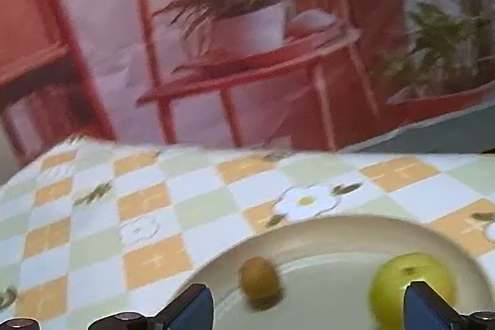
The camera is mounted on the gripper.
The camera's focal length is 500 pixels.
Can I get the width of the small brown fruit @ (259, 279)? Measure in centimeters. 2.6cm or so.
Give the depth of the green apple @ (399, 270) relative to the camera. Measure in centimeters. It's 25.5cm away.
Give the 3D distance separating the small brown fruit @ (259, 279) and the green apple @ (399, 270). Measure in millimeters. Around 96mm, point to point.
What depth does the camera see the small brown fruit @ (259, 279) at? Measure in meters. Roughly 0.307m.
